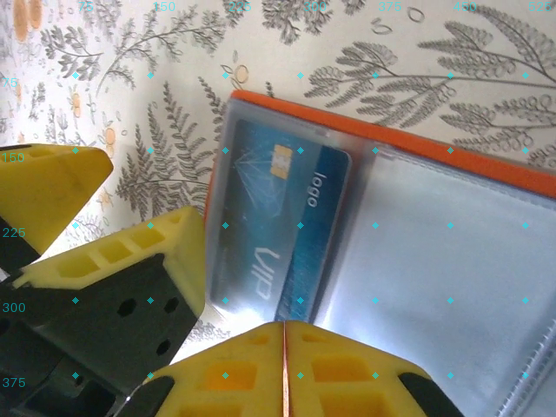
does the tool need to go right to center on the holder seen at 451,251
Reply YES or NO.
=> YES
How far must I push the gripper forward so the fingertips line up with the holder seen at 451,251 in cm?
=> 1.0 cm
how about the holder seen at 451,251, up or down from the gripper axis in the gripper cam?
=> Up
